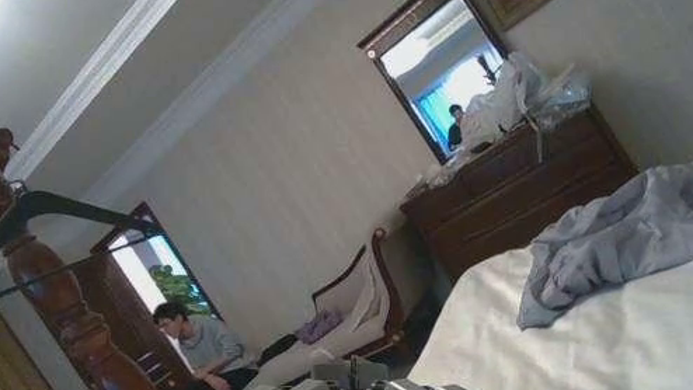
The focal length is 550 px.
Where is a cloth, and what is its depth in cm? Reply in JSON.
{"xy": [215, 341], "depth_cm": 396.2}
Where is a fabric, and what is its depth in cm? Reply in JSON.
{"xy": [669, 215], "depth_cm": 100.6}
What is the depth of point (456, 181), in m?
3.137
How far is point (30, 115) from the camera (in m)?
3.421
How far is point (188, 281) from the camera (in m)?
4.958
